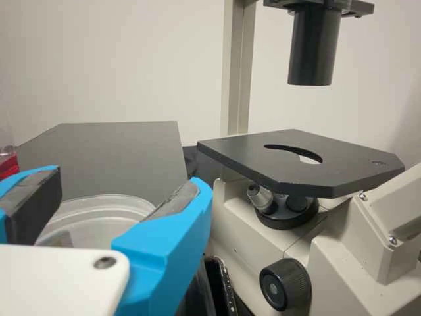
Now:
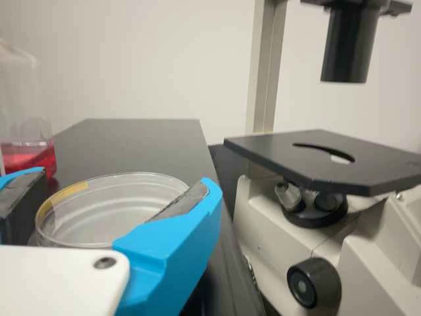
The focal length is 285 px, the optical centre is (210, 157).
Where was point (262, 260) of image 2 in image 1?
[238, 262]
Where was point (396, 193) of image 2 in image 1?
[361, 192]
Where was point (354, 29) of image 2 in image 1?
[317, 32]
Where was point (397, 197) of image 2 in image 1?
[361, 196]
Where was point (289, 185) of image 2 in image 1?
[260, 187]
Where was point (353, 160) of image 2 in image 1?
[321, 161]
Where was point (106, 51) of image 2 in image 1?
[81, 53]
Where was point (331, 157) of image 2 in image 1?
[300, 158]
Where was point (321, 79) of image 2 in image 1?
[288, 82]
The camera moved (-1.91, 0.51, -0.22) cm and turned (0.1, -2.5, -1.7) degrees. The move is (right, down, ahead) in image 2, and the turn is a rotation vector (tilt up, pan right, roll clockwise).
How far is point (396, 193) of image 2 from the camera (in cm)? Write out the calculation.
Same point in image 1: (361, 192)
Lens distortion: small
With the camera's turn undone = (361, 192) rotated by (-0.1, 2.5, 1.7) degrees = (376, 198)
Parallax in x = 376 - 396 = -20 px
Pixels from centre = 376 - 210 = 166 px
Depth = (focal length · move right - pixels from centre · move ahead) / parallax = (285 · (-1.91) - 166 · (-0.22)) / (-20) = (-544.35 - (-36.52)) / (-20) = -507.83 / (-20) = 25.4 cm
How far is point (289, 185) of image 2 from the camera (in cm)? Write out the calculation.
Same point in image 1: (260, 187)
Lens distortion: small
With the camera's turn undone = (260, 187) rotated by (-0.1, 2.5, 1.7) degrees = (272, 189)
Parallax in x = 272 - 289 = -17 px
Pixels from centre = 272 - 210 = 62 px
Depth = (focal length · move right - pixels from centre · move ahead) / parallax = (285 · (-1.91) - 62 · (-0.22)) / (-17) = (-544.35 - (-13.64)) / (-17) = -530.71 / (-17) = 31.2 cm
